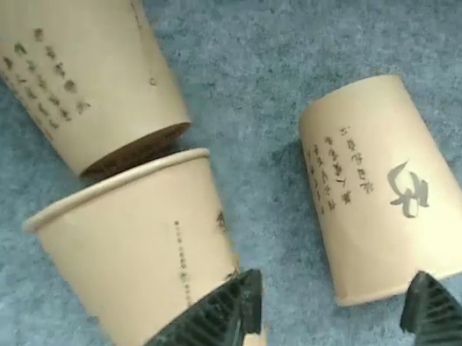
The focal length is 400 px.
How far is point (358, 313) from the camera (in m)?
0.221
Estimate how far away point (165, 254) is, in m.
0.141
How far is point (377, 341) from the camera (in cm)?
22.1
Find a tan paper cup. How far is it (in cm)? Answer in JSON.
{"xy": [139, 243], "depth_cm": 13.8}
